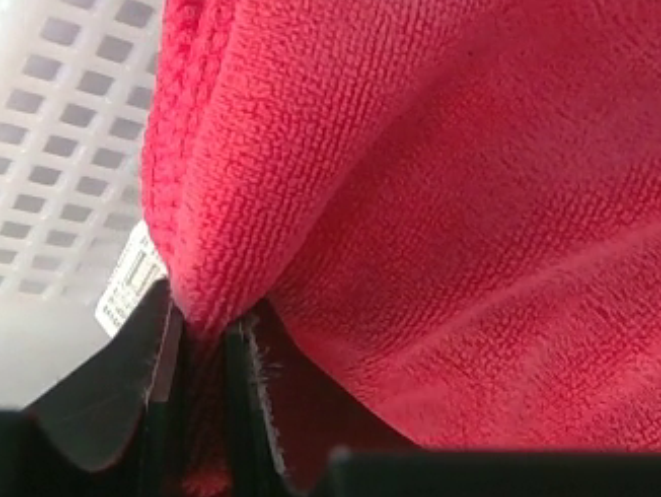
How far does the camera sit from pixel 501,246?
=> Looks like 148 mm.
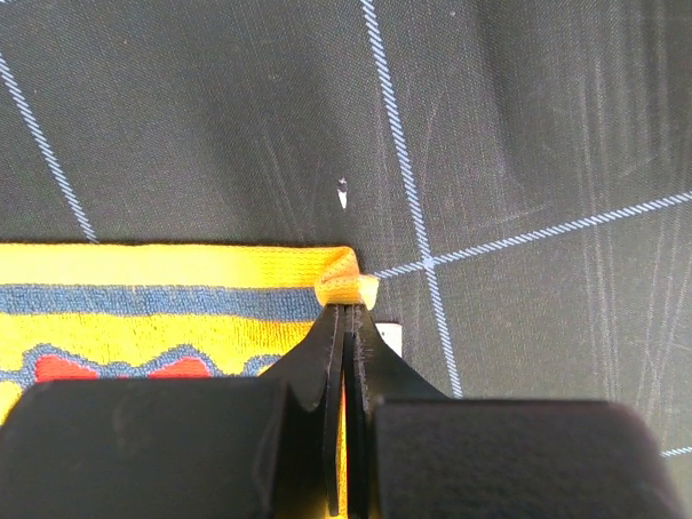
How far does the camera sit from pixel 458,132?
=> Looks like 132 mm.
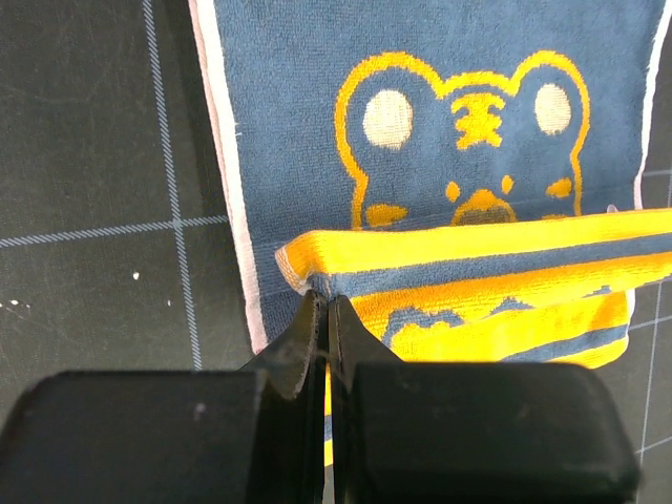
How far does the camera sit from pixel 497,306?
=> Looks like 169 mm.
